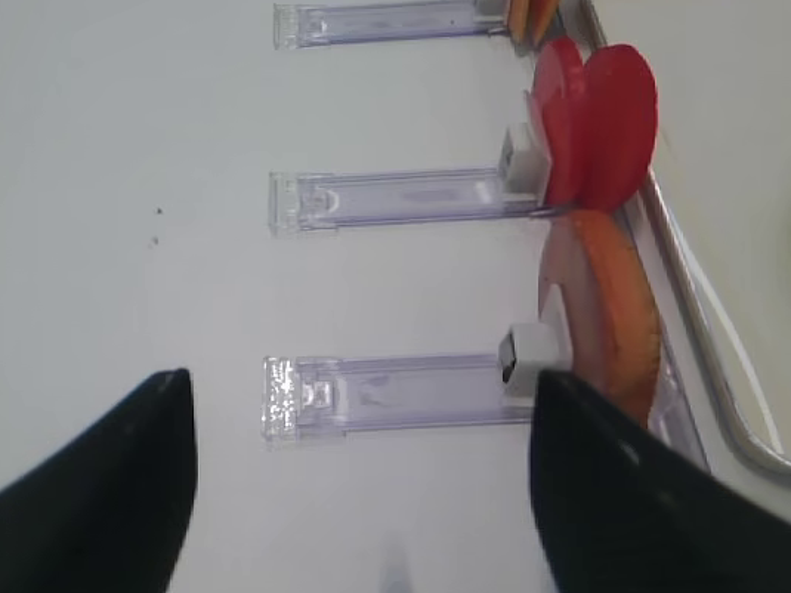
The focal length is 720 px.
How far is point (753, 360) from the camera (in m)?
0.336
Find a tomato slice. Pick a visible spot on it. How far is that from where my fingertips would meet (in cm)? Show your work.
Where the fingertips would meet: at (362, 397), depth: about 12.1 cm
Tomato slice: at (623, 89), depth: about 33.1 cm
Forward = object depth - fingertip depth = 33.1 - 12.1 = 21.0 cm
Right of the fingertips: about 12.0 cm
Down from the fingertips: about -9.2 cm
Straight-line distance = sqrt(forward^2 + right^2 + down^2) = sqrt(21.0^2 + 12.0^2 + (-9.2)^2) = 25.9 cm
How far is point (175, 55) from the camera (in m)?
0.474
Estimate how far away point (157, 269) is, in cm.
37.7
